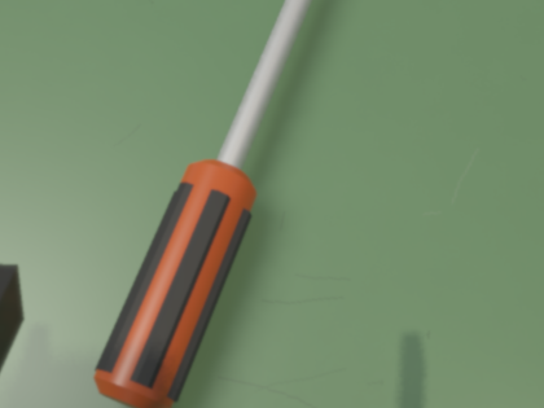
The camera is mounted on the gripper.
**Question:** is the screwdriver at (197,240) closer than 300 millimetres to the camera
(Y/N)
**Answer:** Y

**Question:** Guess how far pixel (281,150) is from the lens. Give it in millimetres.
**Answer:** 236 millimetres

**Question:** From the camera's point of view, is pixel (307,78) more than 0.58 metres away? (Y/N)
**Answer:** N

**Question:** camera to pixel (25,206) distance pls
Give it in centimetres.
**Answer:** 23.5 centimetres

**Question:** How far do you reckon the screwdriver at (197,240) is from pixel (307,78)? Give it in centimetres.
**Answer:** 7.4 centimetres

